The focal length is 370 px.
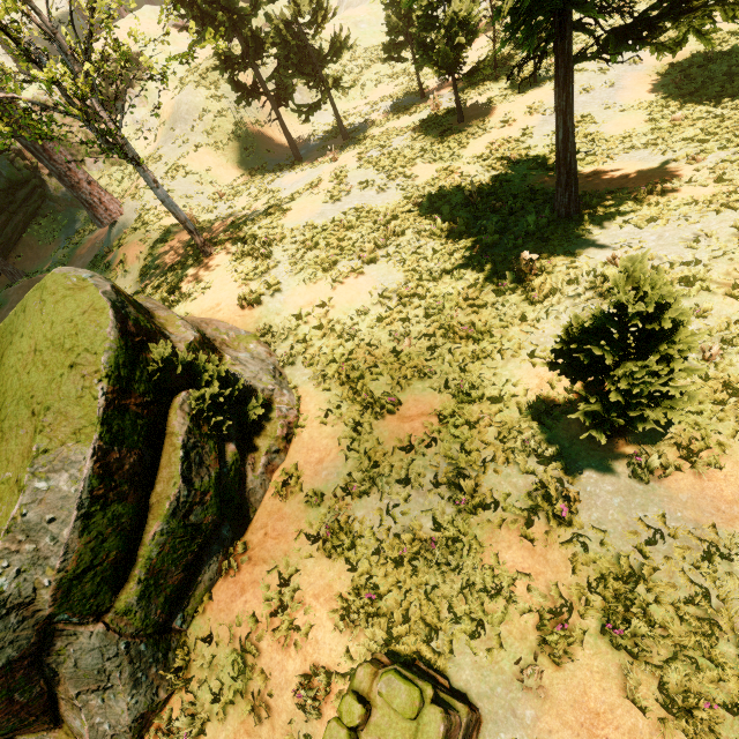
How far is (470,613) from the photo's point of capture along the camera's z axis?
579cm

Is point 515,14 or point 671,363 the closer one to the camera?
point 671,363

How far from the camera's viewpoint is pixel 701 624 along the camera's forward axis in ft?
15.5

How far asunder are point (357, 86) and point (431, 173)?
1819cm

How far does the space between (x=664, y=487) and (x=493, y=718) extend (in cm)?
420

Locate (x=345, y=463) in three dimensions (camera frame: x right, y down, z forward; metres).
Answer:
(-0.53, 2.11, 8.29)

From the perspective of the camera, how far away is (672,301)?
4.05m

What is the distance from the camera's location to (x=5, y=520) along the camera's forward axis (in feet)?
16.2

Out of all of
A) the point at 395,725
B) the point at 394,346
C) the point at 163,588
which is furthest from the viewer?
the point at 394,346

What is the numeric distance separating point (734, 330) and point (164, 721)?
12711 mm

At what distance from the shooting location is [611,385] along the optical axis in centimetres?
503

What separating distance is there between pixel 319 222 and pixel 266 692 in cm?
1352

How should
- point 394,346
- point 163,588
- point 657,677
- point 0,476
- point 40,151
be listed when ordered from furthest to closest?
point 40,151, point 394,346, point 163,588, point 0,476, point 657,677

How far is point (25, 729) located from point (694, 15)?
719 inches

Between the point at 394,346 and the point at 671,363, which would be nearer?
the point at 671,363

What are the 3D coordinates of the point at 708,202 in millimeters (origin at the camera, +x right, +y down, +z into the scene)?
(8484, -4177, 9250)

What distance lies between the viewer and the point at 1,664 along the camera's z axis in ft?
16.9

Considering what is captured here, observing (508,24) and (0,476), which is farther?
(508,24)

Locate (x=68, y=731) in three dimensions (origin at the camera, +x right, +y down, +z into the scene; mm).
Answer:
(-5218, 6280, 6410)

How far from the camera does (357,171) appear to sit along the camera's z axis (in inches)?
650

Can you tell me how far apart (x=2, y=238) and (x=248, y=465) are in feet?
105

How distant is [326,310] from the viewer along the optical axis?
440 inches

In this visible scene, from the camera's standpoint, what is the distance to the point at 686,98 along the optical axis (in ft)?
47.6
